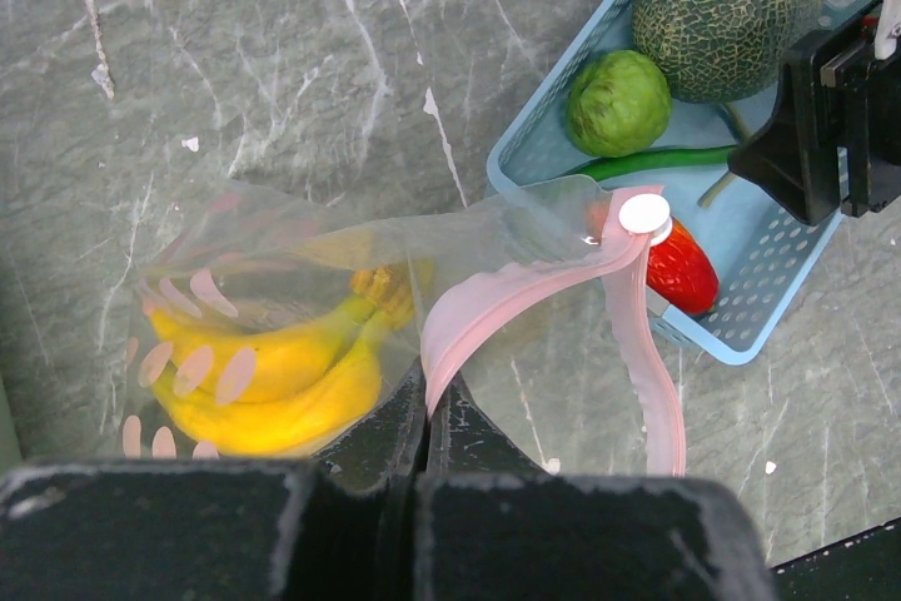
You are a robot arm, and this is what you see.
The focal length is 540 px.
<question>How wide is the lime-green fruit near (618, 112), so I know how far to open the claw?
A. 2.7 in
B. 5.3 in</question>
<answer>A. 2.7 in</answer>
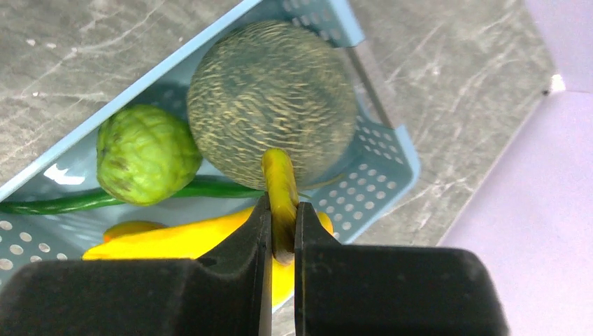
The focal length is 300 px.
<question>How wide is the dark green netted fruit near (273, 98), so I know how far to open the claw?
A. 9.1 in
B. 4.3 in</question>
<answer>B. 4.3 in</answer>
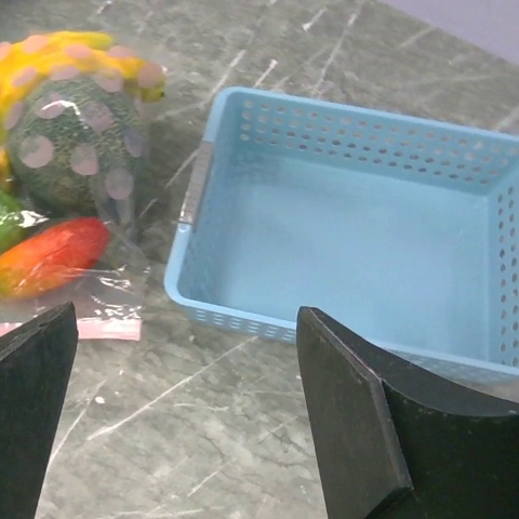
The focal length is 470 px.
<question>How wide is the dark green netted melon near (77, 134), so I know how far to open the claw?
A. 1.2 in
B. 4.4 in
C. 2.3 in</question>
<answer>B. 4.4 in</answer>
